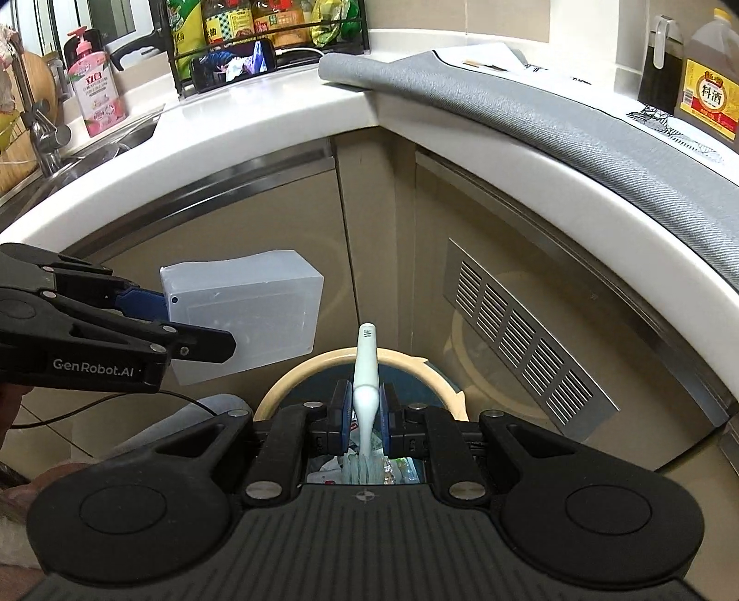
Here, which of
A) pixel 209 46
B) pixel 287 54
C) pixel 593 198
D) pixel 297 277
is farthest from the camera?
pixel 287 54

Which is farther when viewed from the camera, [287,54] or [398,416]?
[287,54]

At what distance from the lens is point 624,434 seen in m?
0.202

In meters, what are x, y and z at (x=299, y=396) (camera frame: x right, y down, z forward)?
(-0.102, 0.129, 0.491)

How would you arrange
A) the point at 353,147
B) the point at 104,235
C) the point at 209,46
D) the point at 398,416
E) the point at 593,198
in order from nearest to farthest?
1. the point at 398,416
2. the point at 593,198
3. the point at 104,235
4. the point at 353,147
5. the point at 209,46

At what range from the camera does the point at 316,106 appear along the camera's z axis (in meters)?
0.288

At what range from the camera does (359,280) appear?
0.482m

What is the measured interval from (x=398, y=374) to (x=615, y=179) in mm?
393

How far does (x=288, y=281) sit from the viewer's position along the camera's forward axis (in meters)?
0.203

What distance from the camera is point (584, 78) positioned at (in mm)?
436

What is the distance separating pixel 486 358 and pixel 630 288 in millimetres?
217

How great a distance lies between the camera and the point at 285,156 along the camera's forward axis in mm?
314

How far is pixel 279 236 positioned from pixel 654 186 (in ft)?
1.149

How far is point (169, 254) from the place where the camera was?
31.6 cm

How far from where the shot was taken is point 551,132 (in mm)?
159

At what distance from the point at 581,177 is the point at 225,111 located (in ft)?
1.201

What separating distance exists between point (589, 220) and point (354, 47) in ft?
2.264

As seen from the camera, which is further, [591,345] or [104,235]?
[104,235]

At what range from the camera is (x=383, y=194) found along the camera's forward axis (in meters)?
0.403

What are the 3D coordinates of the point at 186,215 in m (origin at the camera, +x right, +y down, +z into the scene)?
(-0.180, -0.091, 0.301)

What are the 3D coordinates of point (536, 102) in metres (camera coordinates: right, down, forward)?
(0.152, -0.186, 0.249)

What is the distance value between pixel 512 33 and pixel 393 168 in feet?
1.259

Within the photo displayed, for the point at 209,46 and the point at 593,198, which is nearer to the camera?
the point at 593,198
